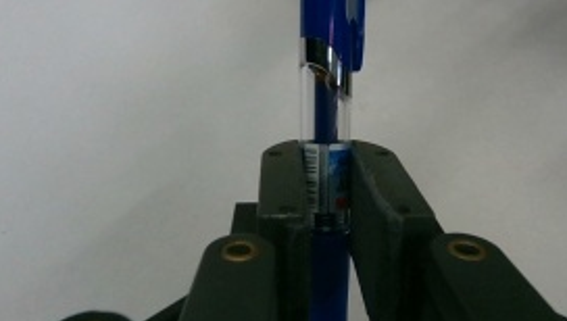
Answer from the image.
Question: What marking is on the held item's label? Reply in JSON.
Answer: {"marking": "barcode"}

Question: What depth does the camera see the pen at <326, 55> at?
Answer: 8.5cm

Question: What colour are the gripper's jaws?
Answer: The gripper's jaws are black.

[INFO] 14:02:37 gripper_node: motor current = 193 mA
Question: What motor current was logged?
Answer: 193 mA

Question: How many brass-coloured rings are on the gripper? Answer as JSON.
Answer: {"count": 2}

